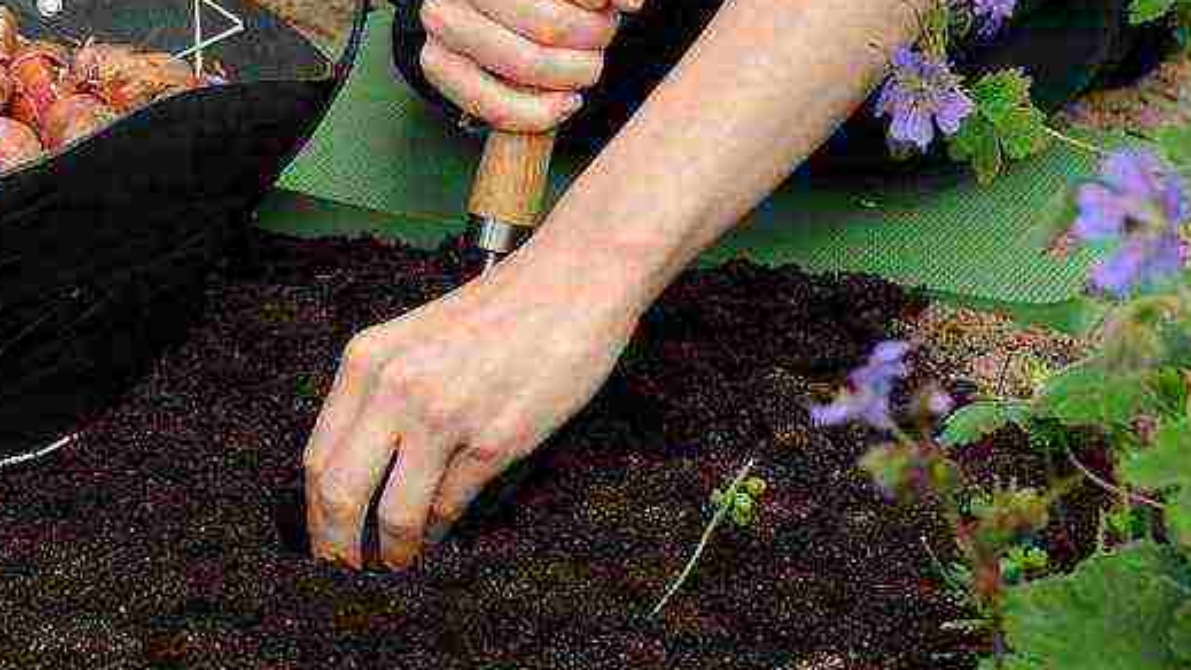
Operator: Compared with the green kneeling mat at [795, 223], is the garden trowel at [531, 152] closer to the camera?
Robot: yes
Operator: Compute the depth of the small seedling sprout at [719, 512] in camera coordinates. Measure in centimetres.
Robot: Looks like 137.5cm.
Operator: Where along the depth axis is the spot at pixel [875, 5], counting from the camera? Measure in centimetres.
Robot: Somewhere near 140.4cm.
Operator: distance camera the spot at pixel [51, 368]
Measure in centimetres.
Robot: Around 144.7cm.
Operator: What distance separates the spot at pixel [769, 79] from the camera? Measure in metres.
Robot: Roughly 1.394m from the viewpoint.
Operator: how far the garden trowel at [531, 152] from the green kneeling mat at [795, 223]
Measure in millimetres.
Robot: roughly 346mm
